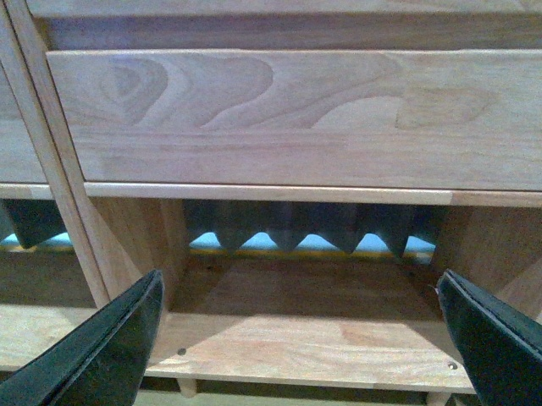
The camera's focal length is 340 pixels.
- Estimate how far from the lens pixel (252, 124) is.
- 32.3 cm
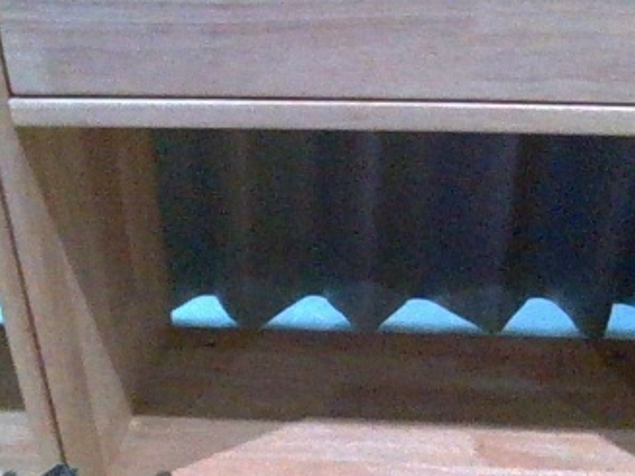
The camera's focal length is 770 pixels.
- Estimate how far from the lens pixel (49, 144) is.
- 52.2 cm
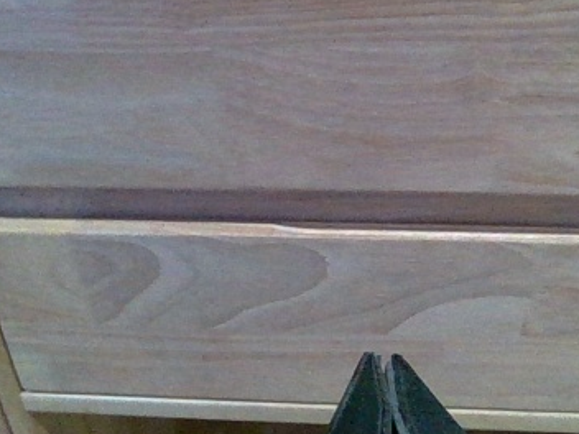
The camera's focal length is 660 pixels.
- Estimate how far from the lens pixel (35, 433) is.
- 47.3 cm
